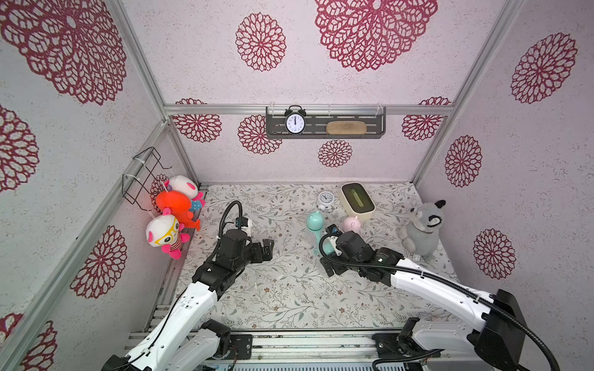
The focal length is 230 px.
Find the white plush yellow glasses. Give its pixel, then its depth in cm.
(163, 231), 80.9 cm
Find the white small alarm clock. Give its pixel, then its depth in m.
(326, 198), 1.128 m
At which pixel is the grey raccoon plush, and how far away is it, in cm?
(424, 230), 87.5 cm
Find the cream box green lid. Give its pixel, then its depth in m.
(355, 201), 1.088 m
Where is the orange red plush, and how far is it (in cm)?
(178, 204), 92.4 cm
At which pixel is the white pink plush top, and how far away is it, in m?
(177, 182), 0.957 m
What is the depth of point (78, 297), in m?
0.599
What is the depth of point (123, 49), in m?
0.753
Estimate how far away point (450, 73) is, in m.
0.857
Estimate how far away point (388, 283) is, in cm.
55.2
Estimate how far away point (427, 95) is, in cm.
92.3
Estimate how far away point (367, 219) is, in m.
1.070
